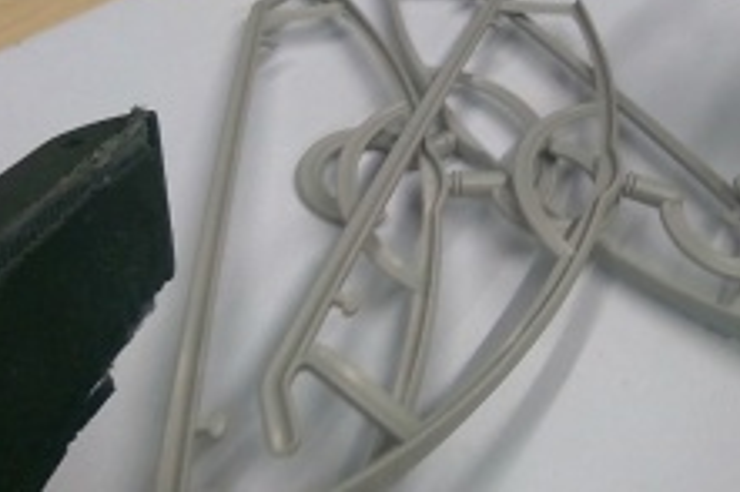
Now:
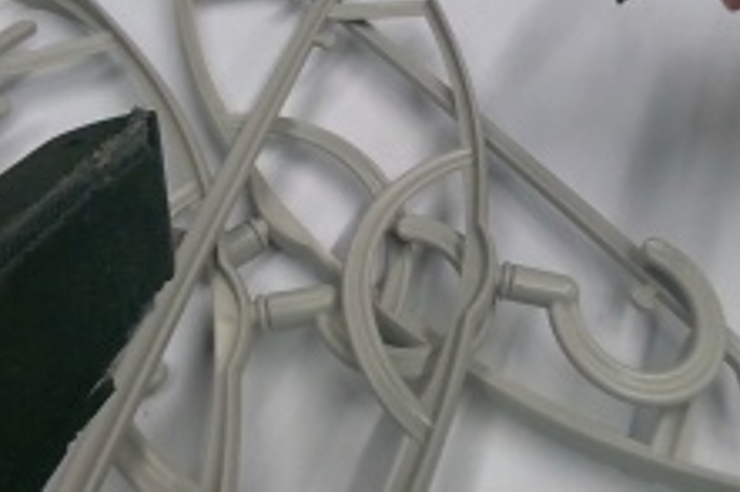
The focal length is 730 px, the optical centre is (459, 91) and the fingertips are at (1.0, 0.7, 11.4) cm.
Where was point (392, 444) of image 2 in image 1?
[543, 275]
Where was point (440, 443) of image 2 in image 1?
[574, 275]
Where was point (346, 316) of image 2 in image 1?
[515, 189]
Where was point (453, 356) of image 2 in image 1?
[587, 227]
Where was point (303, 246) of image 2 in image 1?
[480, 152]
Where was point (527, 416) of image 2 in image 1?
[638, 281]
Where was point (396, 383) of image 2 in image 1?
[551, 228]
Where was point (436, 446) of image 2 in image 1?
[573, 275]
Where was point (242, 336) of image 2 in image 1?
[442, 195]
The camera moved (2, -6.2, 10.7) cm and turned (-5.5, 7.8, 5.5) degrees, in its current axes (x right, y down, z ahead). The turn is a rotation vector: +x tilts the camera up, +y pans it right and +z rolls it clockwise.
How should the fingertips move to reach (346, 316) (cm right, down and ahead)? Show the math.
In image 1: (515, 189)
Lens distortion: small
With the camera's turn undone = (515, 189) rotated by (5.5, -7.8, -5.5) degrees = (421, 117)
Parallax in y = 117 − 316 = -199 px
Pixels from centre = 117 − 91 = 26 px
Depth = (focal length × move down − pixels from centre × move ahead) / parallax = (730 × (-6.2) − 26 × 10.7) / (-199) = (-4526 − 278.2) / (-199) = -4804.2 / (-199) = 24.1 cm
Right of the camera = (x − centre x) × depth / focal length = (346 − 459) × 24.1 / 730 = -3.7 cm
Down from the camera = (y − centre y) × depth / focal length = (316 − 91) × 24.1 / 730 = 7.4 cm
Offset = (right, down, depth) − fingertips = (-3.7, 7.4, 24.1) − (1.0, 0.7, 11.4) = (-4.7, 6.7, 12.7) cm
Between the fingers? no
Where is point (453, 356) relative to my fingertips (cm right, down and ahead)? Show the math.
In image 1: (587, 227)
Lens distortion: small
With the camera's turn undone = (587, 227) rotated by (5.5, -7.8, -5.5) degrees = (494, 146)
Parallax in y = 146 − 356 = -210 px
Pixels from centre = 146 − 91 = 55 px
Depth = (focal length × move down − pixels from centre × move ahead) / parallax = (730 × (-6.2) − 55 × 10.7) / (-210) = (-4526 − 588.5) / (-210) = -5114.5 / (-210) = 24.4 cm
Right of the camera = (x − centre x) × depth / focal length = (453 − 459) × 24.4 / 730 = -0.2 cm
Down from the camera = (y − centre y) × depth / focal length = (356 − 91) × 24.4 / 730 = 8.9 cm
Offset = (right, down, depth) − fingertips = (-0.2, 8.9, 24.4) − (1.0, 0.7, 11.4) = (-1.2, 8.2, 13.0) cm
Between the fingers? no
